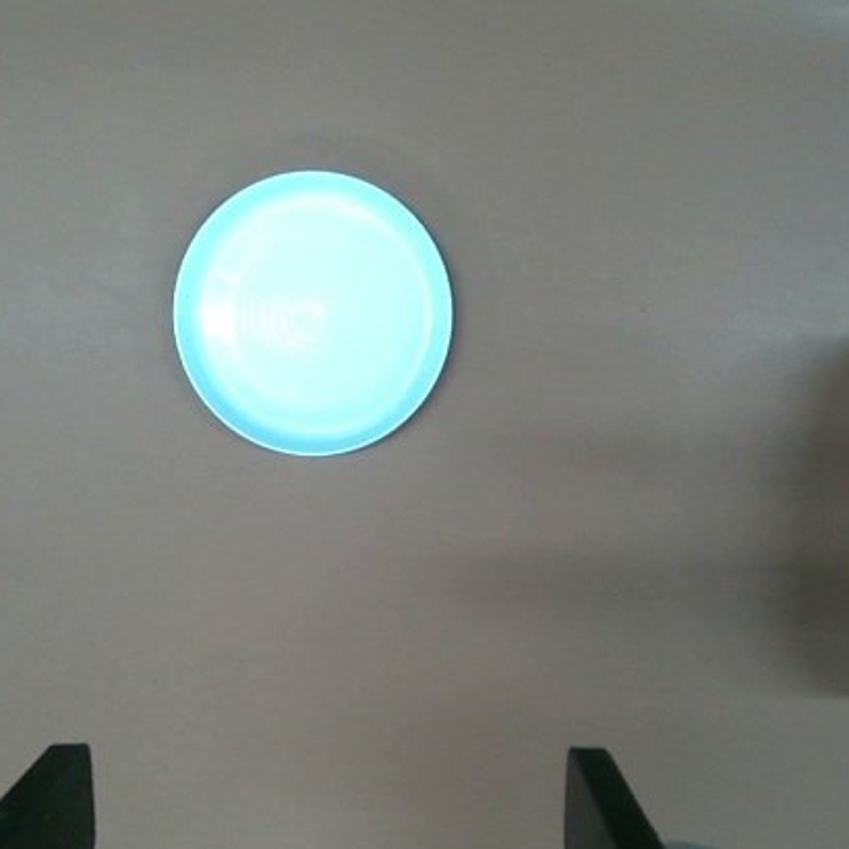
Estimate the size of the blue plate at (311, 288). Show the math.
Physical size ≈ 18.5 cm
Edge pixels: (312, 172), (312, 454)
Apparent size = 454 − 172 = 282 px
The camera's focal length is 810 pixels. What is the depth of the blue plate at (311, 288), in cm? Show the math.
Depth = focal length × physical size ÷ apparent size = 810 × 18.5 ÷ 282 = 53.1 cm
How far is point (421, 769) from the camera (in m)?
0.593
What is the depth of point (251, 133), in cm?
53.4
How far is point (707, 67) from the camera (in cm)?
51.9
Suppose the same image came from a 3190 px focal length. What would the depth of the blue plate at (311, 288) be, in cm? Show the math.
Depth = focal length × physical size ÷ apparent size = 3190 × 18.5 ÷ 282 = 209.3 cm
